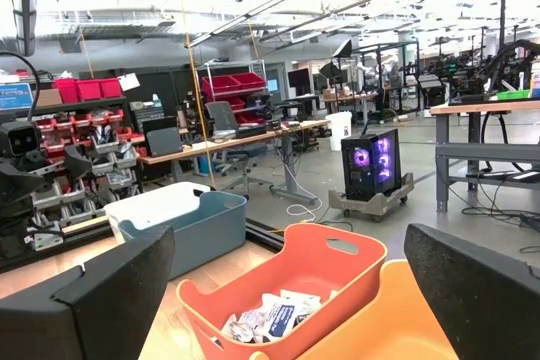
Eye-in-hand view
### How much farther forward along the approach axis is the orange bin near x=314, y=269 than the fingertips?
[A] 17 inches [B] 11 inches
[B] 11 inches

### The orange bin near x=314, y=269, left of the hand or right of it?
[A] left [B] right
[B] right

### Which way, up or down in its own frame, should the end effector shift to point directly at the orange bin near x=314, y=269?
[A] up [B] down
[B] down

